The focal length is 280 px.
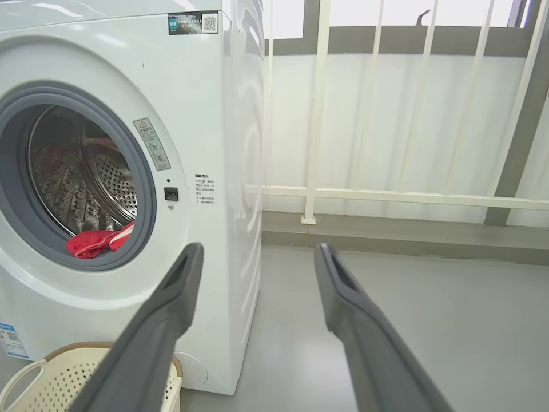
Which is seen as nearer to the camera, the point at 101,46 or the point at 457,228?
the point at 101,46

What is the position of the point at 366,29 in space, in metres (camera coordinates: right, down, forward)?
(0.350, -0.676, 1.083)

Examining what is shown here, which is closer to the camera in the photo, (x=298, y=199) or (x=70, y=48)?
(x=70, y=48)

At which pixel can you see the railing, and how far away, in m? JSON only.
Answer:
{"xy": [318, 114], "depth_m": 1.096}

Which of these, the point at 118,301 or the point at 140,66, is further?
the point at 118,301

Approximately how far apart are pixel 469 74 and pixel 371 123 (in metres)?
0.395

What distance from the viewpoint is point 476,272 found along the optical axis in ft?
3.649

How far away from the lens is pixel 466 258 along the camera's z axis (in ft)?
3.923

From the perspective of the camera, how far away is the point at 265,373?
662 mm

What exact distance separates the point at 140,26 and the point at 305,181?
0.988 m

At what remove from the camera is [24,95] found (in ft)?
1.291

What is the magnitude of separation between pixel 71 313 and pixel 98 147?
464mm

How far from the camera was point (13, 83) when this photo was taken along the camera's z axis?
1.270 feet

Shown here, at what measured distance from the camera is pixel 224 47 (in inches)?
13.84

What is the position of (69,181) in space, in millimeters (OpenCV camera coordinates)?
(-556, -66, 701)

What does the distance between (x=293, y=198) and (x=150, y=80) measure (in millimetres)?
1017

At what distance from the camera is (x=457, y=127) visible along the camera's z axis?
118.2 cm

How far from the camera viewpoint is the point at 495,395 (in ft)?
2.087
